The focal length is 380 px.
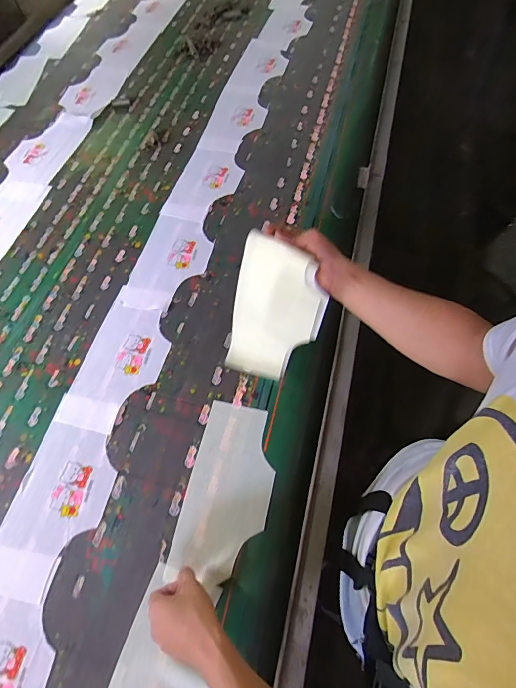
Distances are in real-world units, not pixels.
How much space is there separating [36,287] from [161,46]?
95.9cm

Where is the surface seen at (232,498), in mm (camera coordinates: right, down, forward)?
(-42, 248, 609)

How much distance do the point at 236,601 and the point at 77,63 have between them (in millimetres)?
1557

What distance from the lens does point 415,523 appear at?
43.0 cm

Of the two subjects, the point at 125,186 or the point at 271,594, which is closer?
the point at 271,594

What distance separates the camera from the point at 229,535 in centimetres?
58.6

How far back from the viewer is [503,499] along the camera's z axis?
28.2 centimetres

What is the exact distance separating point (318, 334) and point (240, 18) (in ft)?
4.423

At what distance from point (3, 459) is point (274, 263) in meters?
0.577

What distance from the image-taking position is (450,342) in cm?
49.4

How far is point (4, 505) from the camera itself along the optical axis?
62.9 centimetres

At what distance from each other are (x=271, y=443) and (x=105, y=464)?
286mm

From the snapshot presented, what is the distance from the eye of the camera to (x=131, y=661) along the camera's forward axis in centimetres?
52.2

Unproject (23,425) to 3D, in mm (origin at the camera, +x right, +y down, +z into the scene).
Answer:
(-425, 147, 689)

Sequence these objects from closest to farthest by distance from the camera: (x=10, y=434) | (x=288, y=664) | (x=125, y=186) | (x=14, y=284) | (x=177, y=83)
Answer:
(x=288, y=664)
(x=10, y=434)
(x=14, y=284)
(x=125, y=186)
(x=177, y=83)

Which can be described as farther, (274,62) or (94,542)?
(274,62)

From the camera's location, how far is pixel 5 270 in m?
0.860

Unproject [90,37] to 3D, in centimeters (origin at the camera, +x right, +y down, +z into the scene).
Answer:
(-57.1, -104.2, 129.3)

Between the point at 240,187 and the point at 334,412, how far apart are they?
23.61 inches

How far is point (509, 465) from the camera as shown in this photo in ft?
0.939

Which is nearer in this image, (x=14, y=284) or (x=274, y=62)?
(x=14, y=284)

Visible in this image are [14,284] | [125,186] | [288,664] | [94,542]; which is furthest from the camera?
[125,186]

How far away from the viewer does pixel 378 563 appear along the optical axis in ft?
1.482
